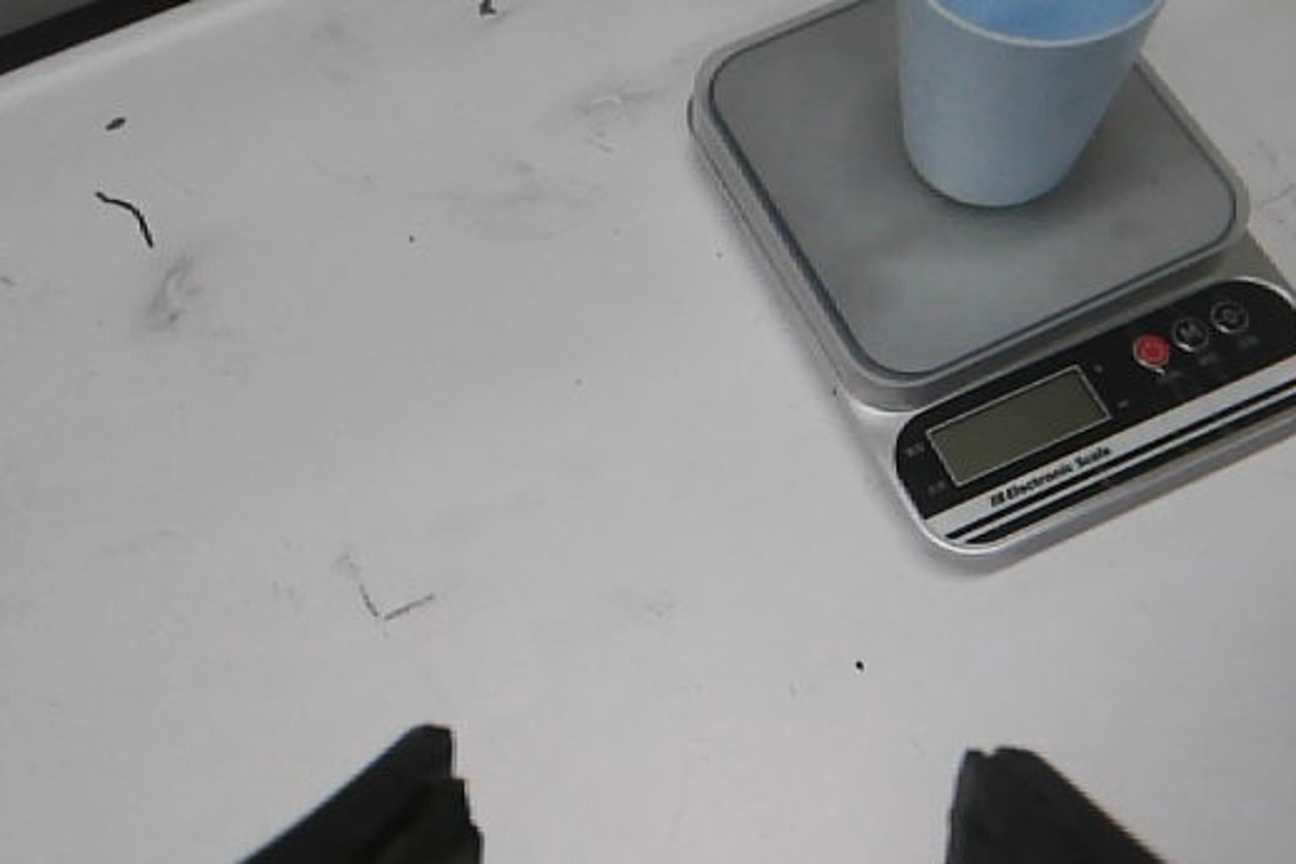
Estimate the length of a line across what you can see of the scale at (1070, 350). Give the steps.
Real size: about 14.5 cm
Edge pixels: (820, 343), (1200, 132)
Apparent size = sqrt((1200 - 820)^2 + (343 - 132)^2) = 435 px
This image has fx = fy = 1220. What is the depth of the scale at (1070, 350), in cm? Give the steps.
Distance = focal length * real size / apparent size = 1220 * 14.5 / 435 = 40.7 cm
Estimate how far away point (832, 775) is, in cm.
36.1
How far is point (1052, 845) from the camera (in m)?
0.097
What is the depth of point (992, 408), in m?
0.383
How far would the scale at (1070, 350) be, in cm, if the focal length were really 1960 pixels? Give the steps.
Distance = focal length * real size / apparent size = 1960 * 14.5 / 435 = 65.3 cm
